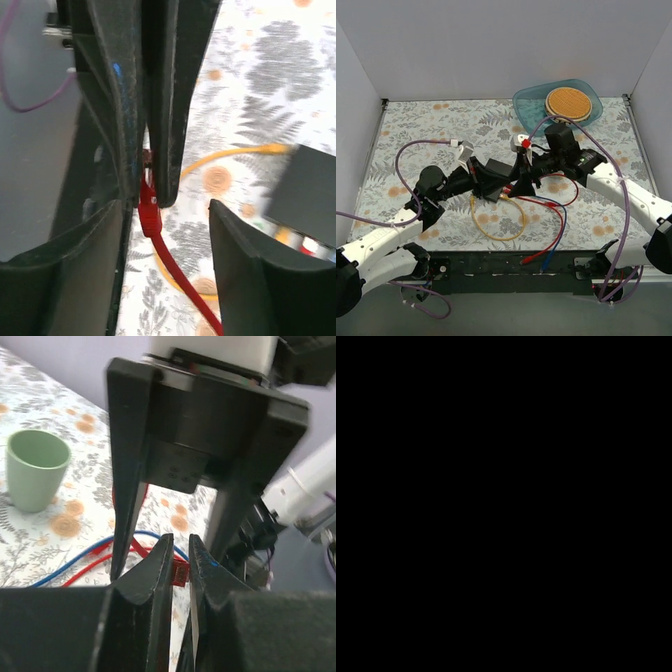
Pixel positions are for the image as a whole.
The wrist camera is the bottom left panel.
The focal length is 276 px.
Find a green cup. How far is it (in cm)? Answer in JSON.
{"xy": [36, 469], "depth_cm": 33.3}
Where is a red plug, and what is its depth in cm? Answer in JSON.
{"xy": [181, 573], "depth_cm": 14.4}
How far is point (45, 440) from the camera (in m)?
0.385
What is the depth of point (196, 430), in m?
0.147
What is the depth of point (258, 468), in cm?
14.1
